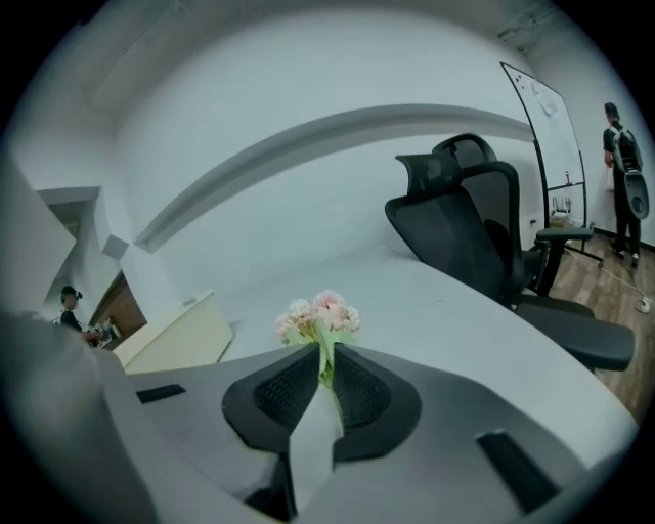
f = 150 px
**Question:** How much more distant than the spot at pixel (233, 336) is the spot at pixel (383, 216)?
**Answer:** 54.8 cm

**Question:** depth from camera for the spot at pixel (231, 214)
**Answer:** 90.8 cm

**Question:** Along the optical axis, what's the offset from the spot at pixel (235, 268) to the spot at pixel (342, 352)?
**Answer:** -91.8 cm

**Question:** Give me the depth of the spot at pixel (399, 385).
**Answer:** 5.2 cm

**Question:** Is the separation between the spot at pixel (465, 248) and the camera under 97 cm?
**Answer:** Yes

